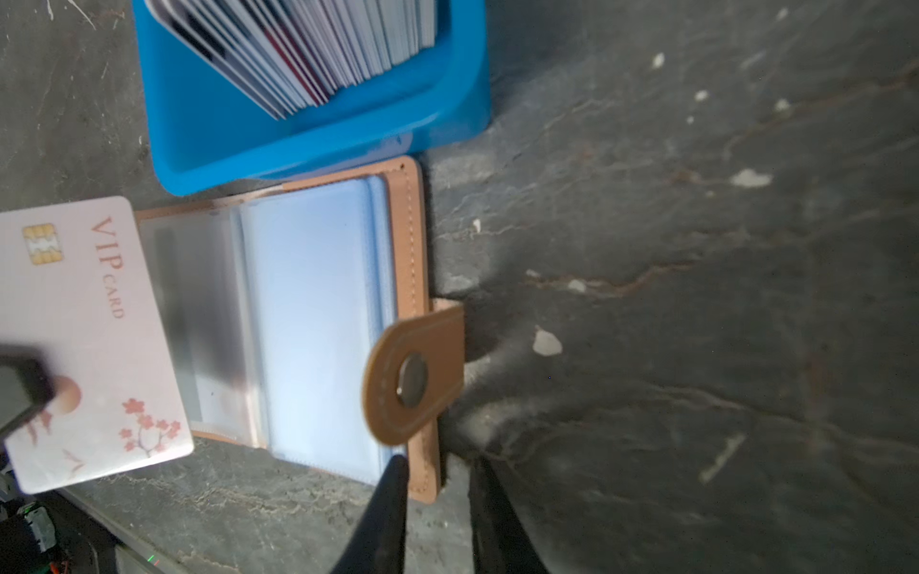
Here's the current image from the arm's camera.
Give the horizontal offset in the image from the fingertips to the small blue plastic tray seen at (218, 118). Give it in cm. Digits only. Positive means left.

7.1

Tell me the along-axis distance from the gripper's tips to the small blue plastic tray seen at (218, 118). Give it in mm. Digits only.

49

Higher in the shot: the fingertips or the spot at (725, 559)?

the fingertips

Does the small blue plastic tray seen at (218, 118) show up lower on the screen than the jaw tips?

no

